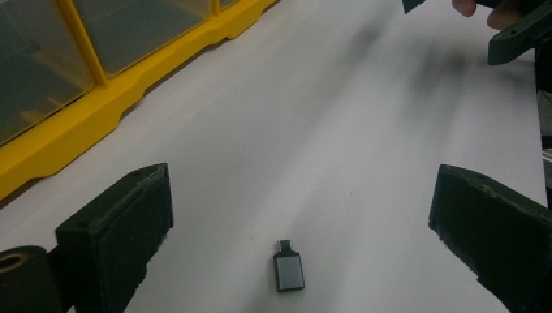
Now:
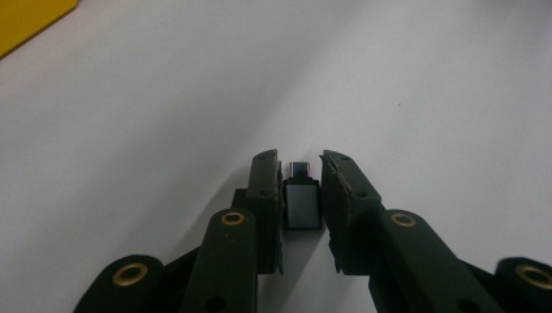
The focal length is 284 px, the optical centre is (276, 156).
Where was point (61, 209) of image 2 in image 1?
hidden
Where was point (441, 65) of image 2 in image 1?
[379, 163]
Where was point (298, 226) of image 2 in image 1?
[284, 288]
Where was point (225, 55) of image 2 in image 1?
[226, 161]
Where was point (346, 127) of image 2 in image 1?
[315, 212]
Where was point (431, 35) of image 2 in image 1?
[371, 141]
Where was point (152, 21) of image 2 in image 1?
[172, 136]
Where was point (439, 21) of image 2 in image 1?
[376, 130]
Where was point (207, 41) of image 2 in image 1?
[213, 150]
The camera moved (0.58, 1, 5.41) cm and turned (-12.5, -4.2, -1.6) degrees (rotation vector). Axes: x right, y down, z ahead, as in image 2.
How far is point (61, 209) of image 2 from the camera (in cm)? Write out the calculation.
Same point in image 1: hidden, so can't triangulate
Depth ≈ 10.7 cm
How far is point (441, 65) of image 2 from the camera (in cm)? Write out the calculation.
Same point in image 1: (379, 163)
Lens distortion: small
Corrected for the turn = (379, 163) rotated by (12.5, 4.2, 1.6) degrees = (406, 103)
Disparity in y = 103 - 65 = 38 px
Pixels from centre = 103 - 156 = -53 px
Depth = (focal length · move down - pixels from centre · move ahead) / disparity = (284 · 1 - (-53) · 5.41) / 38 = (284 - (-286.73)) / 38 = 570.73 / 38 = 15.0 cm
